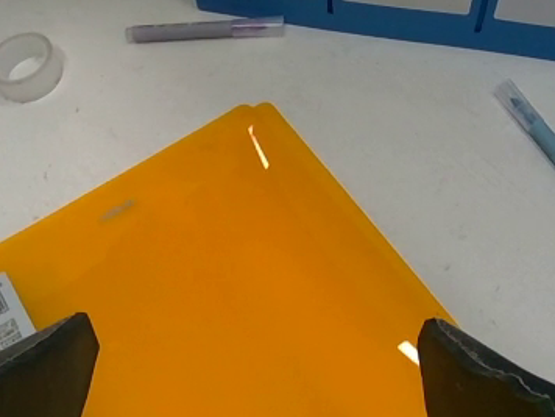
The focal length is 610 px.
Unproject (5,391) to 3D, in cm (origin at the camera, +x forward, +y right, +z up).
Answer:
(10.1, -4.6, -3.1)

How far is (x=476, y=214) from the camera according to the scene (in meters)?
0.375

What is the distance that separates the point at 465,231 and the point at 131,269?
205 mm

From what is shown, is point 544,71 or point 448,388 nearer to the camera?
point 448,388

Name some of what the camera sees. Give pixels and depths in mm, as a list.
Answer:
- orange folder (203,350): 343 mm

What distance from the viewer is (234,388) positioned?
331mm

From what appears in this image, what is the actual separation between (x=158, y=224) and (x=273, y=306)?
0.095 meters

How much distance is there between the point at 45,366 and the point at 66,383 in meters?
0.012

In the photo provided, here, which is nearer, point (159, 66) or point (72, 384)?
point (72, 384)

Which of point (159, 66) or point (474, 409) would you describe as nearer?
point (474, 409)

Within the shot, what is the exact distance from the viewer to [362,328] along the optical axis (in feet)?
1.125

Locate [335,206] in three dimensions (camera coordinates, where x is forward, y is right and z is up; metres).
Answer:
(0.386, 0.037, 0.000)

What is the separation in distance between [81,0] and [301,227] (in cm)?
28.1

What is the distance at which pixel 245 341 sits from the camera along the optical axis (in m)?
0.345

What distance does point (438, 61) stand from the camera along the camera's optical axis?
440mm

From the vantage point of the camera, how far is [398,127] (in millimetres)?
415

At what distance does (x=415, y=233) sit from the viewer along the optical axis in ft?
1.221

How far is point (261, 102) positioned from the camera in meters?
0.437
